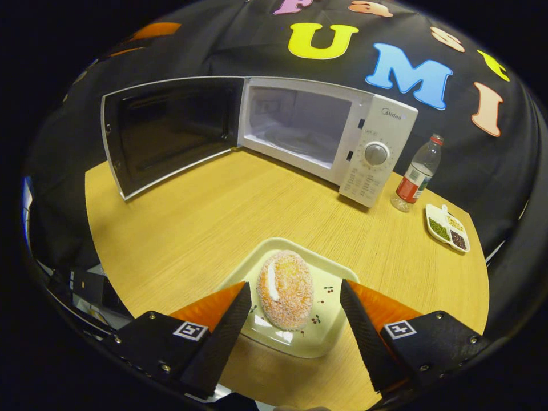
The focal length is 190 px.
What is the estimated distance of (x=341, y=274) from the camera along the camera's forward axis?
0.226 m

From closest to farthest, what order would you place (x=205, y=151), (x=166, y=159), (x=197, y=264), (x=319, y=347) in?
(x=319, y=347) → (x=197, y=264) → (x=166, y=159) → (x=205, y=151)

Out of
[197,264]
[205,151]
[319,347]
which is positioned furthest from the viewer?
[205,151]

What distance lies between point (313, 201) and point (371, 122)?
20.7cm

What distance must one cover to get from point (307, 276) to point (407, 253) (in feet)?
0.745

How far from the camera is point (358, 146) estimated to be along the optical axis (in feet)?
0.944

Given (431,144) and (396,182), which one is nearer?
(431,144)

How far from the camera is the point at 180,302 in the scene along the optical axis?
176 millimetres

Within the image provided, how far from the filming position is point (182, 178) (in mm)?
379

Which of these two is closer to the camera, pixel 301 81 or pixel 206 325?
pixel 206 325

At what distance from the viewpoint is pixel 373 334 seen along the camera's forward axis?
0.203 feet

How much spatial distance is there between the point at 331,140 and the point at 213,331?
0.422 m

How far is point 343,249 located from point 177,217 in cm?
28.8

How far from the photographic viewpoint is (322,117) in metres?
0.343

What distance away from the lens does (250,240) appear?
0.885 feet

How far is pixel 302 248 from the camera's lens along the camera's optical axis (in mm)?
249

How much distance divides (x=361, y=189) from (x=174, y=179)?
0.409 meters

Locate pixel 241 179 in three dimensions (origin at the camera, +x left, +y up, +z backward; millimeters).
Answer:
(71, 64, -394)

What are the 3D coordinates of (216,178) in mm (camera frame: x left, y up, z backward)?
(129, 66, -388)

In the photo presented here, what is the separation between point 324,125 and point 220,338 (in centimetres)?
42.4

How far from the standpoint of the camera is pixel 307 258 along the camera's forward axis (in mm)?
246

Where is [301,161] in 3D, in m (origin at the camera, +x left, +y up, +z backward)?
(-0.062, 0.115, -0.407)

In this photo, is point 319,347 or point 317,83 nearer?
point 319,347
